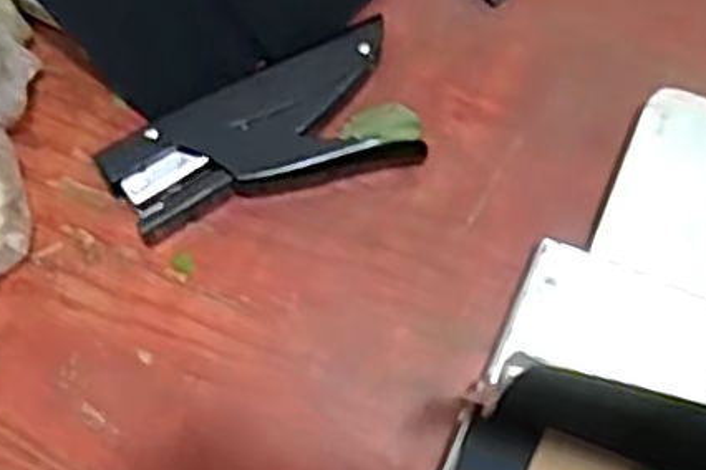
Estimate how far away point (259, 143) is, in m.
0.498
